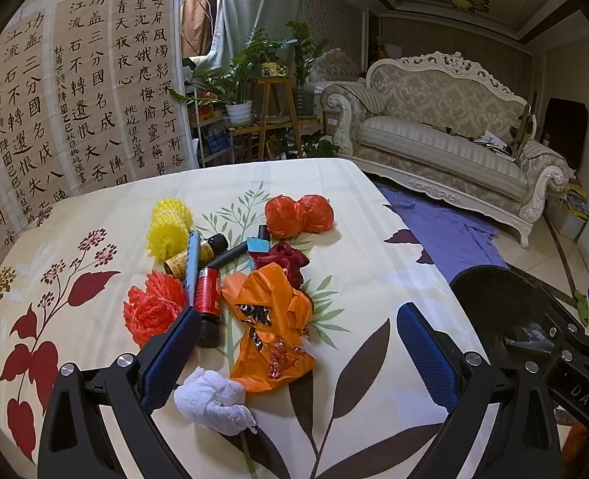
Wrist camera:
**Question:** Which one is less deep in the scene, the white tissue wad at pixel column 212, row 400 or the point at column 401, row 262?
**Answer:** The white tissue wad at pixel column 212, row 400.

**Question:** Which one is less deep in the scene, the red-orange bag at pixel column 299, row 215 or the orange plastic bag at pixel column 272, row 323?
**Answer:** The orange plastic bag.

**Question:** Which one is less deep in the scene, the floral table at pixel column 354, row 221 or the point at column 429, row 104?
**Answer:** The floral table at pixel column 354, row 221.

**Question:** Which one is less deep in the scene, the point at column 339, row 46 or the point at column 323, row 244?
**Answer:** The point at column 323, row 244.

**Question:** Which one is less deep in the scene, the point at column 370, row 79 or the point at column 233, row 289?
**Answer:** The point at column 233, row 289.

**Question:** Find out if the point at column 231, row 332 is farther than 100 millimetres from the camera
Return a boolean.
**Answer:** True

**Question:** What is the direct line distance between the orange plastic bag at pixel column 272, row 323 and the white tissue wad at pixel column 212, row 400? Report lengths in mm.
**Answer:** 61 millimetres.

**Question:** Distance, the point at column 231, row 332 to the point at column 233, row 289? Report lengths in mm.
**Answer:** 36 millimetres.

